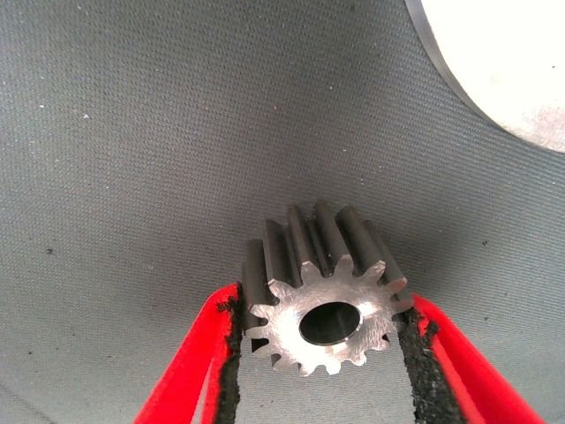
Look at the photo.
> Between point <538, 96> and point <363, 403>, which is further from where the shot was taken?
Point <363, 403>.
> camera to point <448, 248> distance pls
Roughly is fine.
11 centimetres.
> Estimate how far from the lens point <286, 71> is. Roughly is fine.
7 centimetres.
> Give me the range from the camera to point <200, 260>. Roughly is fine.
10 centimetres.
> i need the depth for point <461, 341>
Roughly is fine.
7 centimetres.
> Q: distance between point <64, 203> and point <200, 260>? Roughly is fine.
4 centimetres.
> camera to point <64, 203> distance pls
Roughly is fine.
8 centimetres.
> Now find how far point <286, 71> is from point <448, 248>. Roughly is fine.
7 centimetres.
